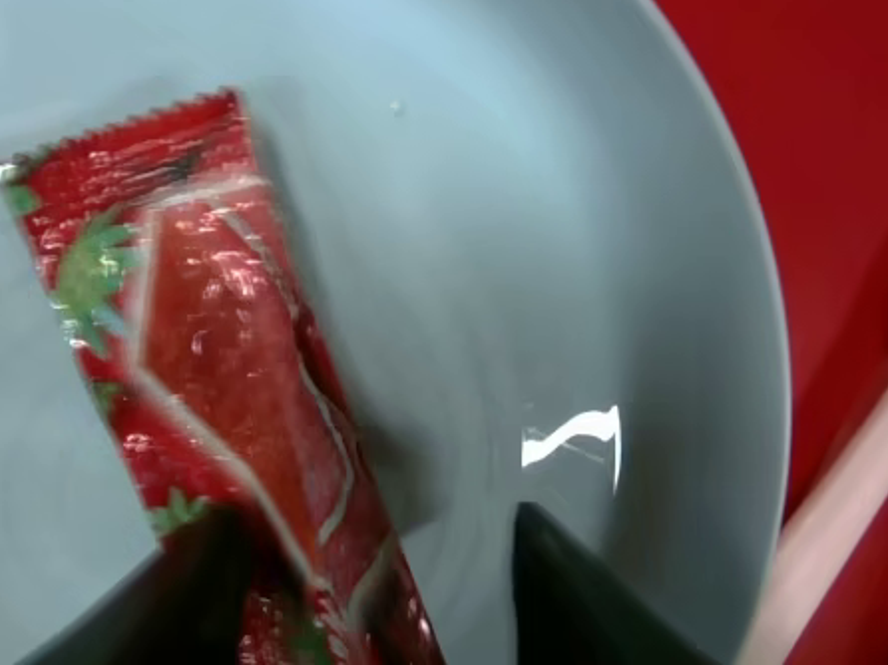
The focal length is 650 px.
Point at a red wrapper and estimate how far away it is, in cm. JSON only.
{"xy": [142, 198], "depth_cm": 8.7}
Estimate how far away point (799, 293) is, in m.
0.124
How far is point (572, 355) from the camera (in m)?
0.112
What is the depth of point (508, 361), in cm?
11.2
